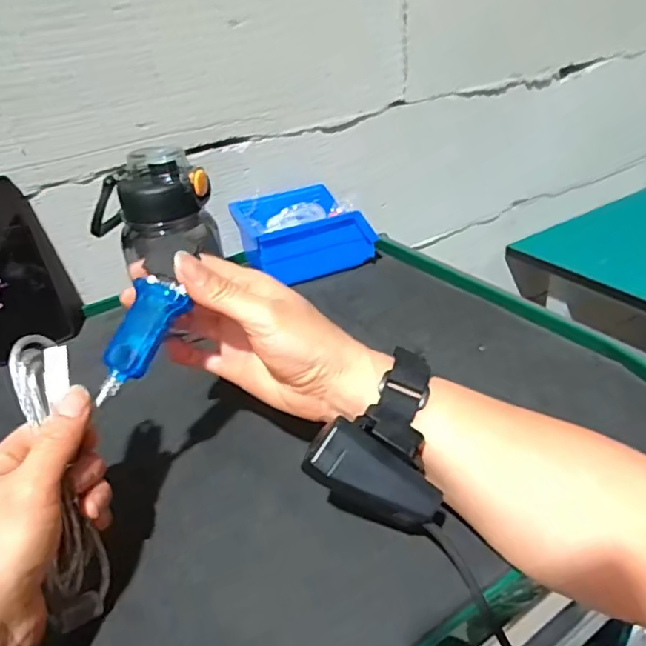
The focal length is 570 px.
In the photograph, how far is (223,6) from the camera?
0.556m

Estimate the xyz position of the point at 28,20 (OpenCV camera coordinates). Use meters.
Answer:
(-0.248, -0.255, 0.477)

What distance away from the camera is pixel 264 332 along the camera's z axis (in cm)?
31.8

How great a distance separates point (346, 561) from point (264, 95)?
48.5cm

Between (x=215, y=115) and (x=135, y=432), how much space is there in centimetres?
34.0

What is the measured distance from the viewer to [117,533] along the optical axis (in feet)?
1.151

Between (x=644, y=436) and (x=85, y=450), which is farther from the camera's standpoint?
(x=644, y=436)

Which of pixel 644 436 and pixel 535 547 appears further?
pixel 644 436

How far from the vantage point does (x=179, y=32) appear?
544 millimetres

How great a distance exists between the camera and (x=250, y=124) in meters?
0.615

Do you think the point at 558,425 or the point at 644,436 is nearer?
the point at 558,425

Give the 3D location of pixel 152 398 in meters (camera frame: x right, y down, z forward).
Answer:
(-0.143, 0.064, 0.474)

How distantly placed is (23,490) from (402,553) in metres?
0.205

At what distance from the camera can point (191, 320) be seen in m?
0.380

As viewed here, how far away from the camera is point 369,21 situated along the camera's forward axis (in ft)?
2.157

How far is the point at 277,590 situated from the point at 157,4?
1.665 feet

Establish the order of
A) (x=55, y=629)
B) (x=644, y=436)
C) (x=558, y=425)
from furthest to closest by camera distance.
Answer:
1. (x=644, y=436)
2. (x=558, y=425)
3. (x=55, y=629)

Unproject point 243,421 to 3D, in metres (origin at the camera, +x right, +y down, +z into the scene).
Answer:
(-0.061, 0.075, 0.431)

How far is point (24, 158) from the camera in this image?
1.686ft

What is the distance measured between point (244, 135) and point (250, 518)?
41.9 cm

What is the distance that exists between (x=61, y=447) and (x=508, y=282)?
2.809 ft

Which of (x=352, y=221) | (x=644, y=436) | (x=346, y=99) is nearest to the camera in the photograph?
(x=644, y=436)

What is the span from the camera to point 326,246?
0.604 metres
